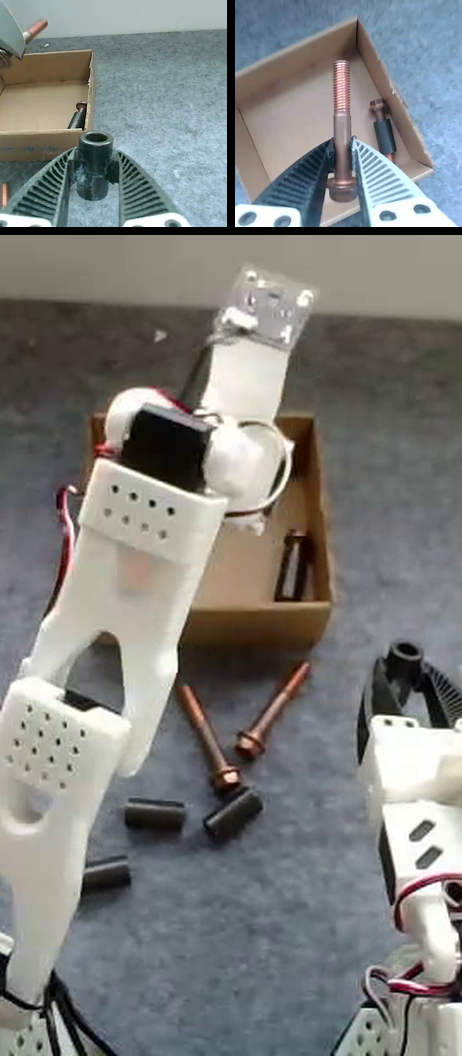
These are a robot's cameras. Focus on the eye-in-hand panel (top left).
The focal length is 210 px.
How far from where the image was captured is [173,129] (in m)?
0.268

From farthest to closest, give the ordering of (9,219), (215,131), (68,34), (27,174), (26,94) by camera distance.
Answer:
(68,34)
(26,94)
(215,131)
(27,174)
(9,219)

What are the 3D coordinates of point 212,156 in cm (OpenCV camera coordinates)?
(10.9, 4.8, 24.0)

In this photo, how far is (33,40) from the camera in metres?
0.454

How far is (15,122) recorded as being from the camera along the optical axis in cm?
29.3

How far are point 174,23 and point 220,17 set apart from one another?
81 millimetres

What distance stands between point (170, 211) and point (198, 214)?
14.5 cm

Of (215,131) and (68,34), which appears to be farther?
(68,34)

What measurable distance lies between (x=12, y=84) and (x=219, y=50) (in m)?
0.354

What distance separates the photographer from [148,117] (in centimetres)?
28.5

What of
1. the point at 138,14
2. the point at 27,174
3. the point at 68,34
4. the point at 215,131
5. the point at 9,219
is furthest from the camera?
the point at 68,34

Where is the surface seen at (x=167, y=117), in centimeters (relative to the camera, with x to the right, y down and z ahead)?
(7.1, 0.5, 28.2)

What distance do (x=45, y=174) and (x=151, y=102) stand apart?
229 mm

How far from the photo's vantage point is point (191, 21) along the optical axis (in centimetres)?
41.2

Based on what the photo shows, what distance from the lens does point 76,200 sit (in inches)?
8.52

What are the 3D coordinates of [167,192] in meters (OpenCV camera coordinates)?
(0.054, 0.079, 0.217)

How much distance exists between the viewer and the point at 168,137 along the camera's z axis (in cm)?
26.1

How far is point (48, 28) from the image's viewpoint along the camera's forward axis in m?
0.442

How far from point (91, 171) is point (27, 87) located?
27.8 cm

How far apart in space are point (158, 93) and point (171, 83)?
30 mm

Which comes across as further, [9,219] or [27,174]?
[27,174]

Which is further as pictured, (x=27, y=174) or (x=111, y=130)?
(x=111, y=130)

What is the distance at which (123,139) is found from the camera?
264 millimetres
